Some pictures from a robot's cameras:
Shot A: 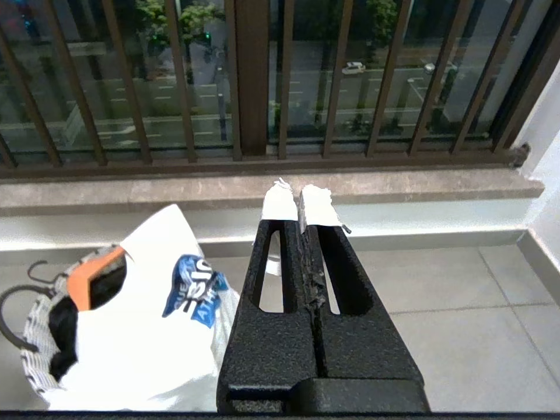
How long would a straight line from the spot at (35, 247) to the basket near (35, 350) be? about 21.4 in
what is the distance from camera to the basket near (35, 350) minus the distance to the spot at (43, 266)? about -18.3 in
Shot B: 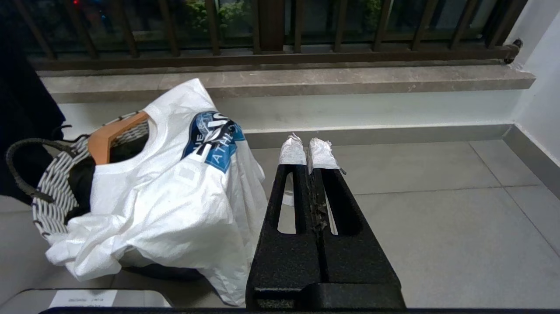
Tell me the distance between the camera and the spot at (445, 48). about 34.6 in
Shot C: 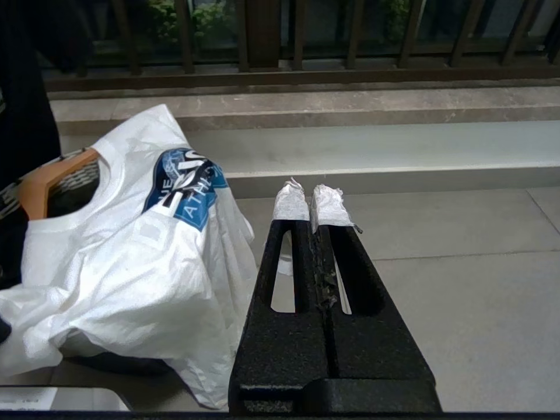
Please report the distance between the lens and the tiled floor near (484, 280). about 32.9 in
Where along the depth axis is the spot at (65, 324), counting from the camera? about 16.2 in
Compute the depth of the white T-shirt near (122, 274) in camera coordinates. about 18.0 in
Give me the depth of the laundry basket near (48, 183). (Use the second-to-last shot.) about 21.1 in
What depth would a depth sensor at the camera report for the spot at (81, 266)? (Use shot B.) about 16.0 in
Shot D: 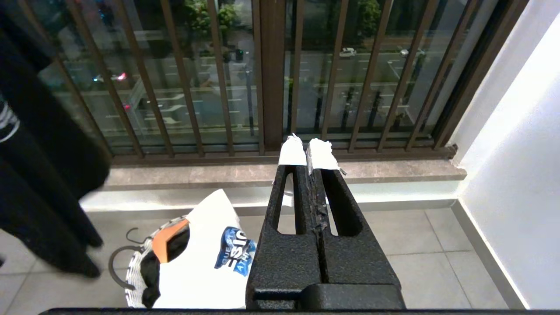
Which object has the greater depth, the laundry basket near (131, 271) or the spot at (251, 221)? the spot at (251, 221)
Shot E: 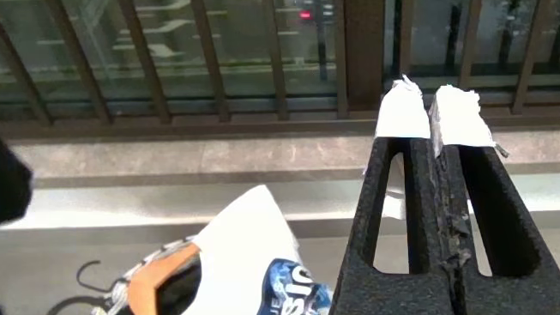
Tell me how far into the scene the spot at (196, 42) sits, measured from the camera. about 43.7 in
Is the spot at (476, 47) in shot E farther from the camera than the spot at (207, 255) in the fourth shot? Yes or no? yes
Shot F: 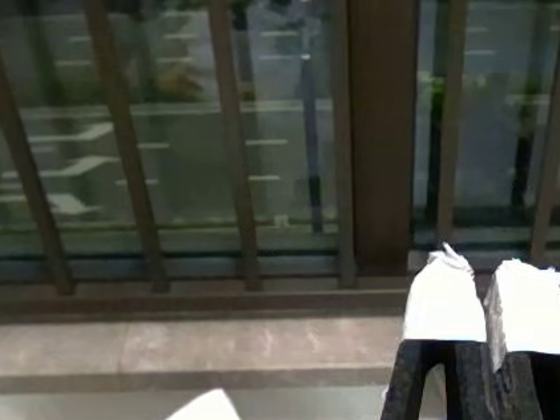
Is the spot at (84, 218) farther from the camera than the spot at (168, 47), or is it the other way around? the spot at (84, 218)
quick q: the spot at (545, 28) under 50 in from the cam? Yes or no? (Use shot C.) yes
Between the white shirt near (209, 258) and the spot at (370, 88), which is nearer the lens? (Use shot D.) the white shirt near (209, 258)
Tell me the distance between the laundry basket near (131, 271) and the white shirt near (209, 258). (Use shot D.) about 9.6 in
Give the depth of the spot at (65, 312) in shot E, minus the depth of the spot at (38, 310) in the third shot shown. 34.9 in
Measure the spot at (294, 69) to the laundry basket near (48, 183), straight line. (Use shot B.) about 27.2 in
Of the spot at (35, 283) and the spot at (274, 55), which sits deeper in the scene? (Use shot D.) the spot at (35, 283)
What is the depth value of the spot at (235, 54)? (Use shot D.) about 35.7 in
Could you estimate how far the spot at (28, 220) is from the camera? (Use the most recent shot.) about 46.1 in
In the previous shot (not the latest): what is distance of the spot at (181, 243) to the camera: about 39.9 in
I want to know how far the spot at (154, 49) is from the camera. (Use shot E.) about 44.7 in
